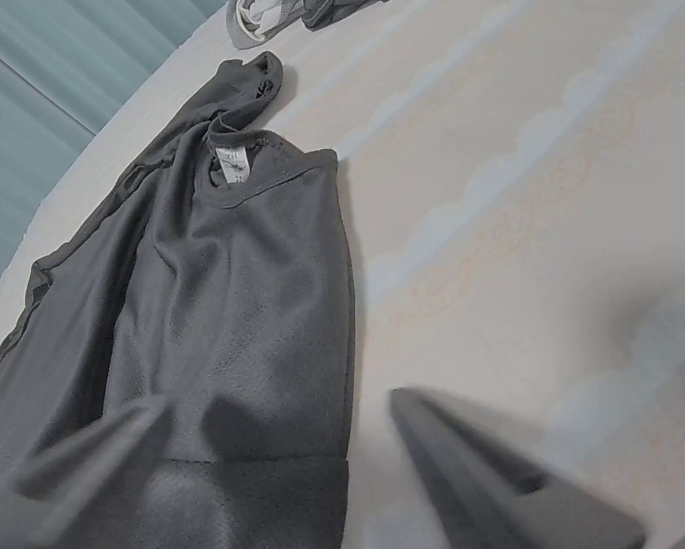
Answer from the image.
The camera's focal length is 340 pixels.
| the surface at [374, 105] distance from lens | 7 inches. |
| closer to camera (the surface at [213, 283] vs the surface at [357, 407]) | The surface at [357, 407]. |
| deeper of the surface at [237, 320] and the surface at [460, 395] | The surface at [237, 320]. |
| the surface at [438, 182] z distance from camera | 5 inches. |
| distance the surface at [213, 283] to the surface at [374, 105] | 5 inches. |
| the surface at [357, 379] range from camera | 4 inches. |
